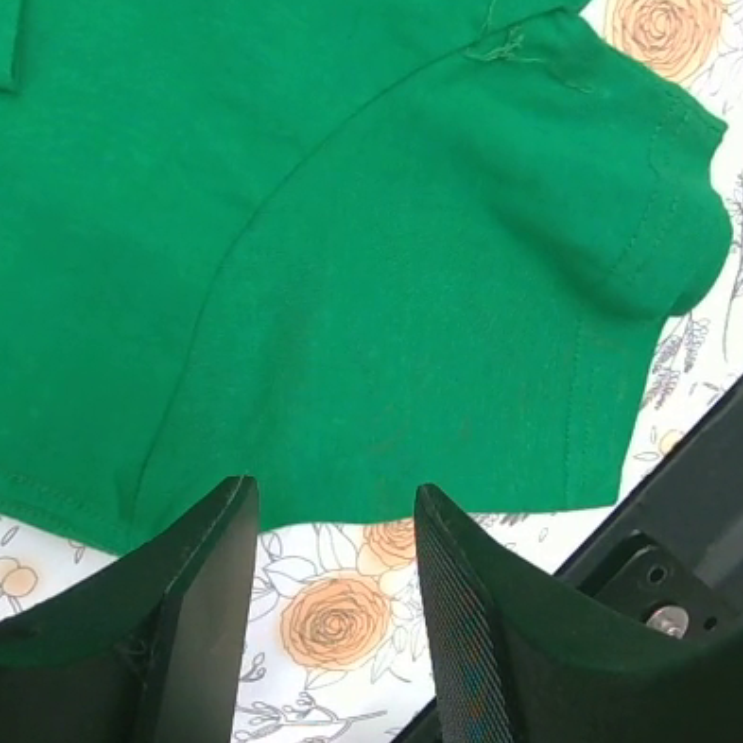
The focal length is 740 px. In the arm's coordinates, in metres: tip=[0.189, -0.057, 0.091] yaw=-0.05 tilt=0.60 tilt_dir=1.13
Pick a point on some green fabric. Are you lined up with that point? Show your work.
Green fabric: pixel (127, 227)
Where the gripper would land if it went straight down: (266, 385)
Error right in the image ~ -0.036 m
Error up in the image ~ 0.046 m
Image right, in the arm's axes = (cos(yaw), sin(yaw)) = (cos(-0.05), sin(-0.05)) = (0.999, -0.050)
Image up, in the arm's axes = (-sin(yaw), cos(yaw)) = (0.050, 0.999)
Move = error right * image right + error up * image up = -0.036 * (0.999, -0.050) + 0.046 * (0.050, 0.999) = (-0.034, 0.048) m
Target = tip + move = (0.189, -0.057) + (-0.034, 0.048) = (0.155, -0.009) m
Distance to move = sqrt((-0.034)**2 + 0.048**2) = 0.059 m
Lined up (within 0.02 m)? 0.059 >= 0.02, so no
